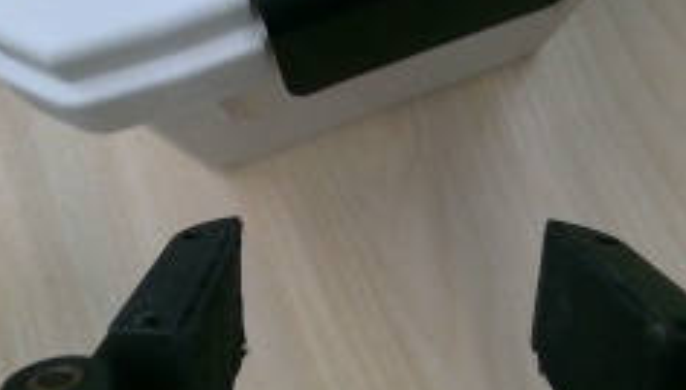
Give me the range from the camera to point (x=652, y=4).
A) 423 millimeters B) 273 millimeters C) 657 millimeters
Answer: B)
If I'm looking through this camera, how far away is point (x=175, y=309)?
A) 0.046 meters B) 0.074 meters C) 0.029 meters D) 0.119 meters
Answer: B)
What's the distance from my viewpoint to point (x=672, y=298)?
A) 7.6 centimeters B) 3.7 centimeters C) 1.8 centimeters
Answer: A)
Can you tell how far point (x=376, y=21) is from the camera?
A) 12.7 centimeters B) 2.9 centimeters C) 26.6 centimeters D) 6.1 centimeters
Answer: A)
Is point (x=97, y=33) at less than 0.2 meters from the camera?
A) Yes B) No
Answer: A)
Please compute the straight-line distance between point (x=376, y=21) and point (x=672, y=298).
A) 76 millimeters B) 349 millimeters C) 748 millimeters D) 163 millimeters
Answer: A)
